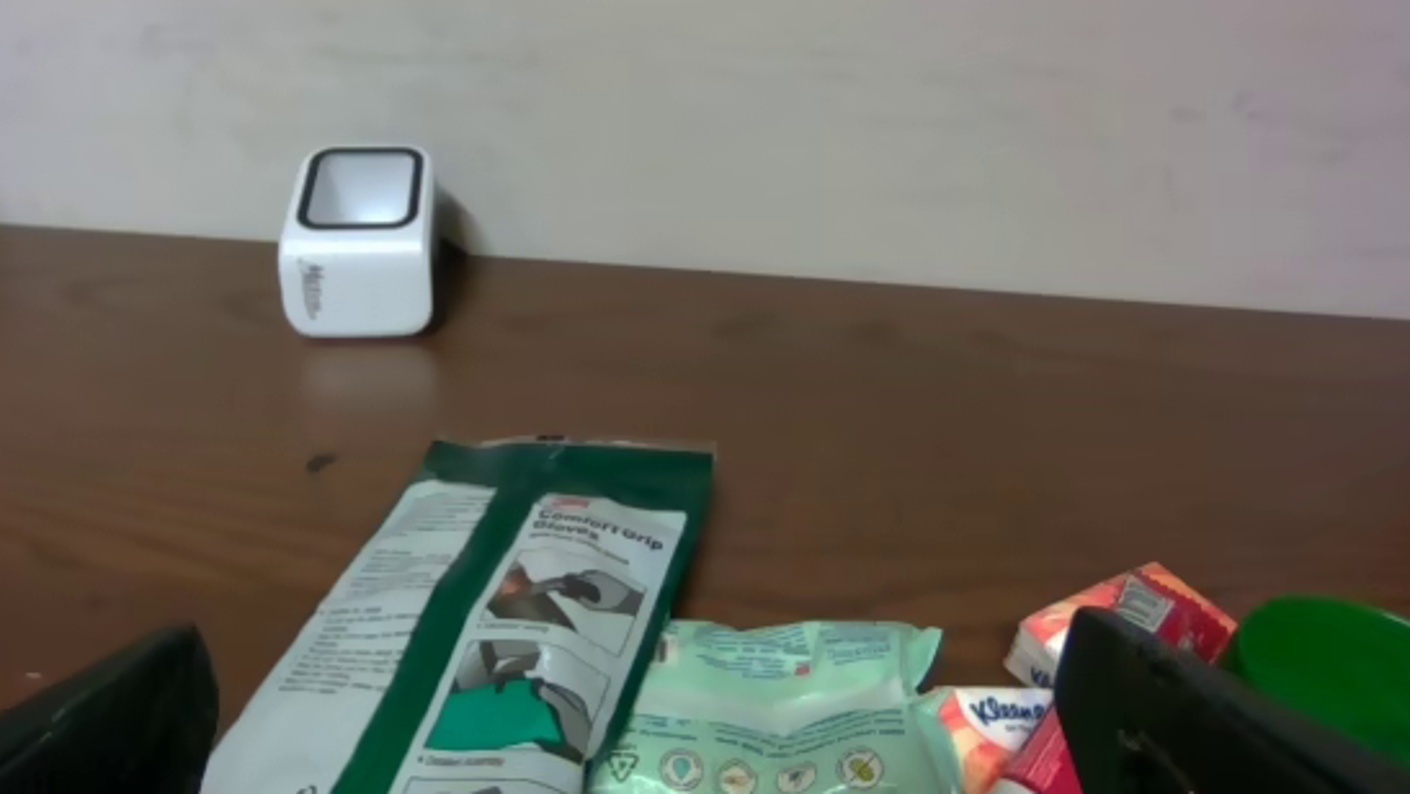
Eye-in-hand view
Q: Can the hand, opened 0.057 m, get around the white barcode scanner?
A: no
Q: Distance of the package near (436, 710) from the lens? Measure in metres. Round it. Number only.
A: 0.25
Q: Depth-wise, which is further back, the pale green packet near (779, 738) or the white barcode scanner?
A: white barcode scanner
